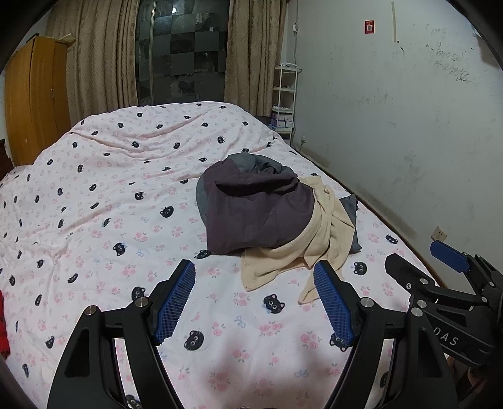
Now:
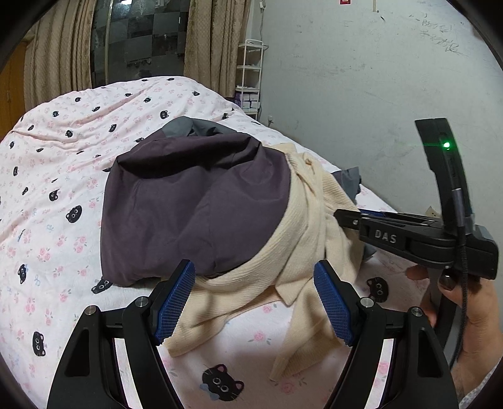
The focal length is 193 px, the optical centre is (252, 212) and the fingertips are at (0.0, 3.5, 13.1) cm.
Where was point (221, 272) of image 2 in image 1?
[279, 245]
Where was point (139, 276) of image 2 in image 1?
[237, 246]
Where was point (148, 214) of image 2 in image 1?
[241, 215]
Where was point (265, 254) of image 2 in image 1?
[300, 238]
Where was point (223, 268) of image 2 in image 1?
[281, 243]
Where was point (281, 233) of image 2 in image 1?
[307, 229]
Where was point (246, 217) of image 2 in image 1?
[292, 220]
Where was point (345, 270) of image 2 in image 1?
[340, 254]
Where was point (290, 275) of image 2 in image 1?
[311, 250]
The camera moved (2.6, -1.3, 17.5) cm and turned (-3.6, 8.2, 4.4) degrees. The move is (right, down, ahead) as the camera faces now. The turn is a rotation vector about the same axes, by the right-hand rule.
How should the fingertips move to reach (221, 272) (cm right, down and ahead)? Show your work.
In image 1: (279, 245)
Lens distortion: small
Corrected for the turn = (279, 245) rotated by (3.6, -8.2, -4.4) degrees = (253, 231)
Disparity in y = 231 - 272 = -41 px
Pixels from centre = 231 - 212 = 19 px
Depth = (focal length × move down - pixels from centre × move ahead) / disparity = (193 × (-1.3) - 19 × 17.5) / (-41) = (-250.9 - 332.5) / (-41) = -583.4 / (-41) = 14.2 cm
Right of the camera ≈ -2.3 cm
Down from the camera ≈ 4.6 cm
From the fingertips = (right, down, depth) - fingertips = (-2.3, 4.6, 14.2) - (0.0, 3.5, 13.1) = (-2.3, 1.1, 1.1) cm
If I closed now, would that point be between the fingertips? maybe
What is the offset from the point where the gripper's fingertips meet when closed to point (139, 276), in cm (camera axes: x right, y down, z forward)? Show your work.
In image 1: (237, 246)
Lens distortion: too large to triangulate
Depth by eye ≈ 13.0 cm
Right of the camera ≈ -9.0 cm
Down from the camera ≈ 5.1 cm
From the fingertips = (right, down, depth) - fingertips = (-9.0, 5.1, 13.0) - (0.0, 3.5, 13.1) = (-9.0, 1.6, -0.1) cm
If I closed now, would that point be between the fingertips? no
